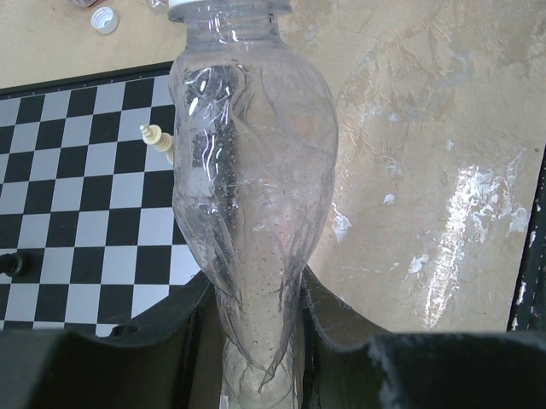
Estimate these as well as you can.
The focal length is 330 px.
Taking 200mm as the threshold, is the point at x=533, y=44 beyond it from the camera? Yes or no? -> yes
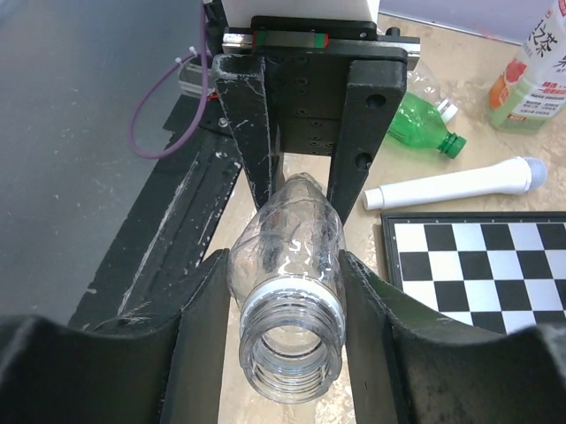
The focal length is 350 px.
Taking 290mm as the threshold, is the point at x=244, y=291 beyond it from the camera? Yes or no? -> no
